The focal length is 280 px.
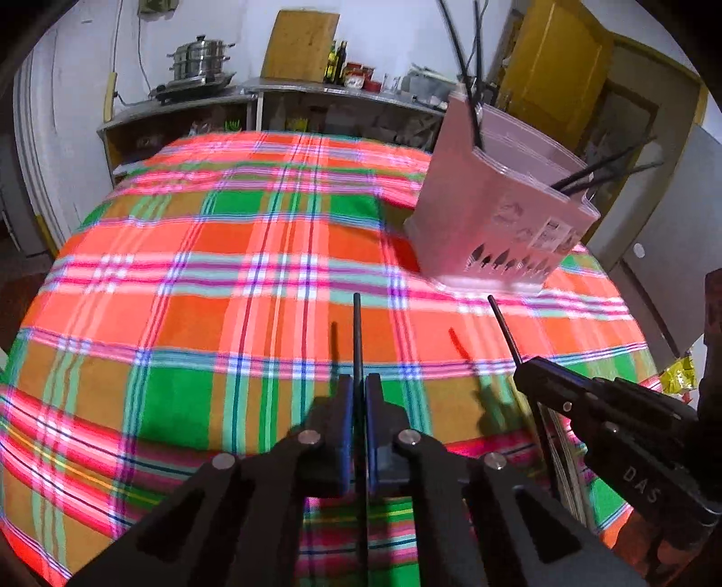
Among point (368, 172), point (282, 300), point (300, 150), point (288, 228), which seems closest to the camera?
point (282, 300)

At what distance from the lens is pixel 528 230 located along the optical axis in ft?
0.582

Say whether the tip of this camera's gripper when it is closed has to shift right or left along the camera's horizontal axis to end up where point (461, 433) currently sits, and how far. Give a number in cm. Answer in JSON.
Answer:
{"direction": "right", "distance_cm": 6.2}

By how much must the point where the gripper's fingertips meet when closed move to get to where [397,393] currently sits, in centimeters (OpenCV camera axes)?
(2.4, 1.3, 2.3)

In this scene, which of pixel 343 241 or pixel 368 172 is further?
pixel 368 172

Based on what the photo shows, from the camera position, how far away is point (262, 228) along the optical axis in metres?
0.213

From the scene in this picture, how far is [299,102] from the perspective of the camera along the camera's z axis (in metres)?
1.091

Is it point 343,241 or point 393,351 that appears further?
point 343,241

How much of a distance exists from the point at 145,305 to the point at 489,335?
24.9 centimetres

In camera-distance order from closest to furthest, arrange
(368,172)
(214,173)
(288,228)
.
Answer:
(288,228), (214,173), (368,172)

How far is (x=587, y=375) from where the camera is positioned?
18.8cm

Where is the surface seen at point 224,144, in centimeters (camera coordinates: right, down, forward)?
(-21.2, -26.5, 35.0)

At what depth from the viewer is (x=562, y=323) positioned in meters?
0.224

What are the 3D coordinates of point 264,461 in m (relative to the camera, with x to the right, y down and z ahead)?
(-0.026, 0.043, 0.067)

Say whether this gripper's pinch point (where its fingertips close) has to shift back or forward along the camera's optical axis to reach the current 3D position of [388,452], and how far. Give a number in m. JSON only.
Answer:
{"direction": "back", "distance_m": 0.056}

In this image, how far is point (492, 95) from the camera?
0.905 meters

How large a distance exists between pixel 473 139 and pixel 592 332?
24.7 centimetres

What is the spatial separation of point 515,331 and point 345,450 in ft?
0.614

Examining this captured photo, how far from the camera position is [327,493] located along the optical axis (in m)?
0.067

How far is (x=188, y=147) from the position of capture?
33.5cm

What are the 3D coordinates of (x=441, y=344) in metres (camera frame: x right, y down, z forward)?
(0.057, 0.023, 0.181)

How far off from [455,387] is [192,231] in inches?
9.19

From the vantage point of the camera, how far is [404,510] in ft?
0.368

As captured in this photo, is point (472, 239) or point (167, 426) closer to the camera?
point (167, 426)

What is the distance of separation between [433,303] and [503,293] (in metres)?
0.082

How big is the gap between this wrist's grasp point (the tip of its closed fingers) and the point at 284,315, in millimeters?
66

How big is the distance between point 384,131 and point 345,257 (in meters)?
1.458
